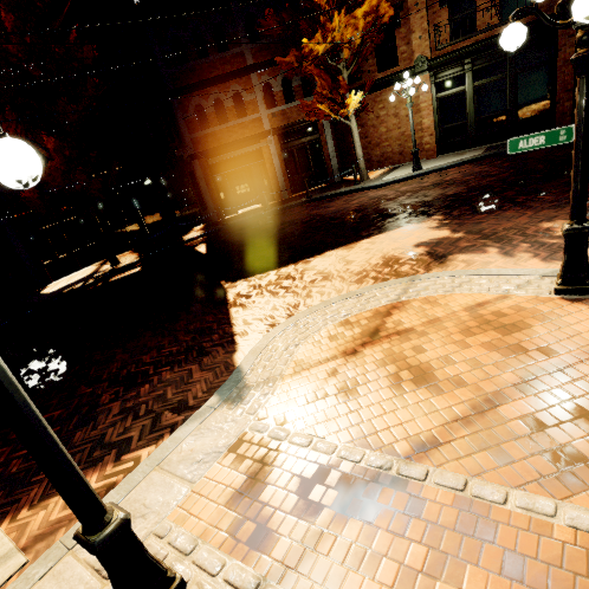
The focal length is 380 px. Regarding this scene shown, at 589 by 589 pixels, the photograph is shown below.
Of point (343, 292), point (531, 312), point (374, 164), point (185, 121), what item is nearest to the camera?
point (531, 312)

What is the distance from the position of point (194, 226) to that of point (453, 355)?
59.4 feet

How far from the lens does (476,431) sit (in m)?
3.35

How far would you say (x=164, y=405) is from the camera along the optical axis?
524 cm

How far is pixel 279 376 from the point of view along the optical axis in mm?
4958

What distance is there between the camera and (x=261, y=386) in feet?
15.8

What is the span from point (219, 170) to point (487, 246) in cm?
1586

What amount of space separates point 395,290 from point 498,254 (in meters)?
2.03

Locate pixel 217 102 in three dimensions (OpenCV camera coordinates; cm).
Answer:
(-387, -933, 1935)

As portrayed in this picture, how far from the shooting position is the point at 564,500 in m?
2.62

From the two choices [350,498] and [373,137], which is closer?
[350,498]

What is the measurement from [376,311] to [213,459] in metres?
3.55

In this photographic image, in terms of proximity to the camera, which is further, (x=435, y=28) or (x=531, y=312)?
(x=435, y=28)

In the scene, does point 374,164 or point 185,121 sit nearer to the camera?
point 185,121

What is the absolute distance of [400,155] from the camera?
65.4 ft

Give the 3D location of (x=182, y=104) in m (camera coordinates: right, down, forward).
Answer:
(-5.45, -9.05, 18.90)

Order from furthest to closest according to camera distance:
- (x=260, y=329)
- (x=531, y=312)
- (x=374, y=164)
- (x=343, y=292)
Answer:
(x=374, y=164)
(x=343, y=292)
(x=260, y=329)
(x=531, y=312)

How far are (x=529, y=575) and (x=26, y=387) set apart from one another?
27.4 ft

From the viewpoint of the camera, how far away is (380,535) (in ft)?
8.74

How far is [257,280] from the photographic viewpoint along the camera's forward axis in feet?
31.2

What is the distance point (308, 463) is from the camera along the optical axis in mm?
3463

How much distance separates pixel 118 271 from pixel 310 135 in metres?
12.1

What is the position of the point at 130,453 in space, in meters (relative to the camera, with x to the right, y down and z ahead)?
(-2.03, 1.97, 4.42)
